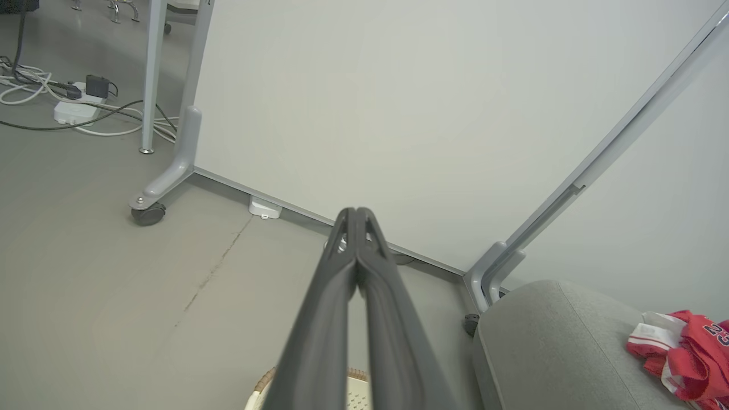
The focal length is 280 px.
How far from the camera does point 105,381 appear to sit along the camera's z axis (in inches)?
15.83

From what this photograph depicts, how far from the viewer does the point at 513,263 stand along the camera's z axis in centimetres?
91.9

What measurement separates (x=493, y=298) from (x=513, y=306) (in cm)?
31.2

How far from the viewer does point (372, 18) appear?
583 mm

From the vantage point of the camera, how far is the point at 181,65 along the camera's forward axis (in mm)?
1527

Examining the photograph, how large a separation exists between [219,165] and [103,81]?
1.914ft

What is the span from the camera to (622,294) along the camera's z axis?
0.988m

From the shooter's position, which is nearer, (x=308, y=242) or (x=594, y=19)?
(x=594, y=19)

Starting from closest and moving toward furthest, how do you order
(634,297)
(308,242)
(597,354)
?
(597,354)
(308,242)
(634,297)

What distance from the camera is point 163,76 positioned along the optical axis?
1.356 meters

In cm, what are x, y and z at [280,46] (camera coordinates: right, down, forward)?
(-18.8, -33.3, 61.4)

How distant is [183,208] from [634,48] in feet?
3.786

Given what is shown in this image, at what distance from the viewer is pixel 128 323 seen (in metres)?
0.478

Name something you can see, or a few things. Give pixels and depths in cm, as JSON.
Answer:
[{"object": "white power strip", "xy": [74, 110], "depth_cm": 80.5}]

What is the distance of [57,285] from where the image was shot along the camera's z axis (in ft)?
1.539

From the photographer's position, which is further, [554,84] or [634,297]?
[634,297]

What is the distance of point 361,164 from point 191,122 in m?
0.447

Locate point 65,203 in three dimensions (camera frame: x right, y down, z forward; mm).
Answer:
(-673, 16, 592)
